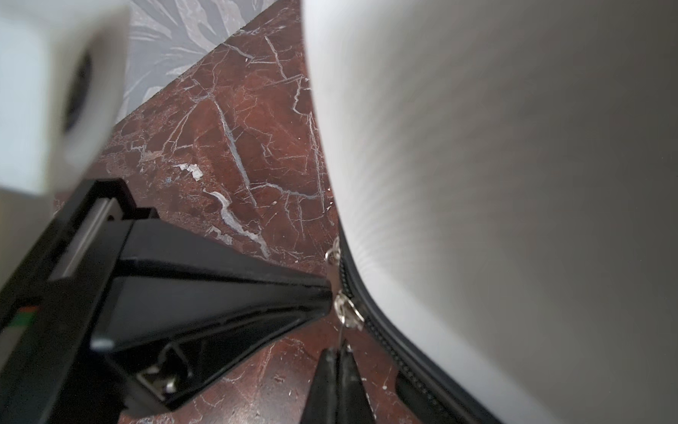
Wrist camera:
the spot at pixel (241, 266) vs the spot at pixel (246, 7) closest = the spot at pixel (241, 266)
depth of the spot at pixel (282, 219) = 0.25 m
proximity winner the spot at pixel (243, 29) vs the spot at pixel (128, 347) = the spot at pixel (128, 347)
